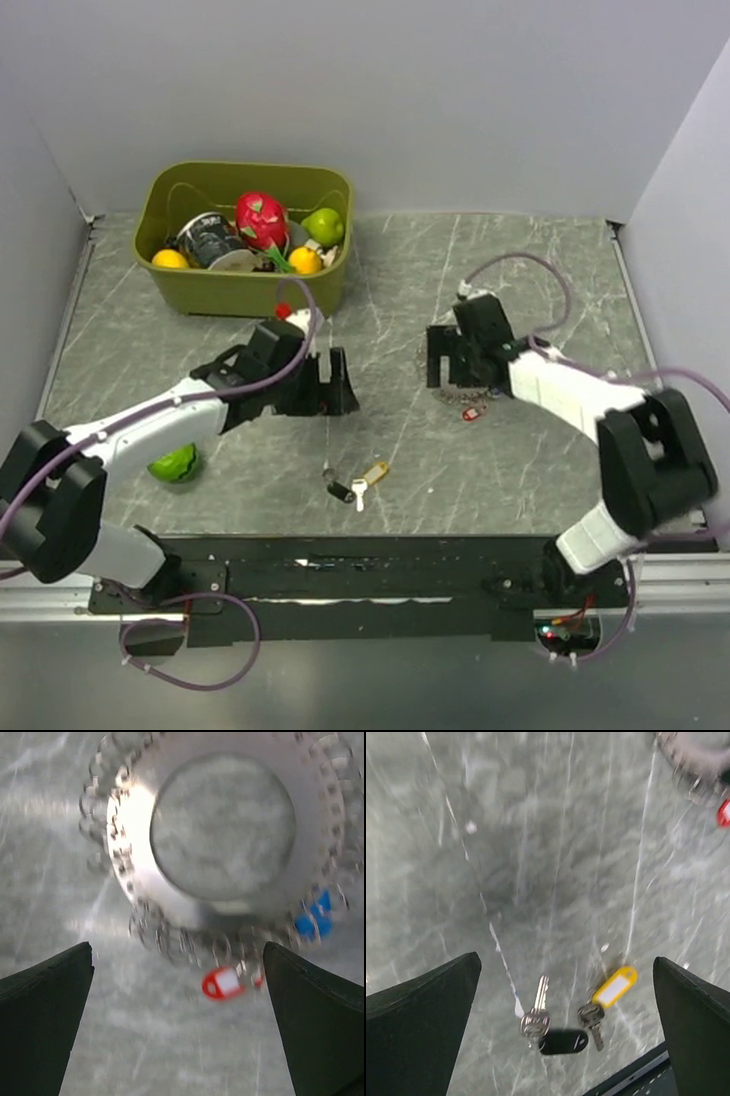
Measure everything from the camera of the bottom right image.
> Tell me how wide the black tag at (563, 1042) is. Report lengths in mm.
The black tag at (563, 1042): about 24 millimeters.
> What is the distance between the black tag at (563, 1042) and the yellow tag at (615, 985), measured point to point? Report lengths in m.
They're about 0.07 meters apart.
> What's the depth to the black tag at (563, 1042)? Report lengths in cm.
Depth: 27 centimeters.
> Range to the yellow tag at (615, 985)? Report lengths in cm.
Depth: 27 centimeters.
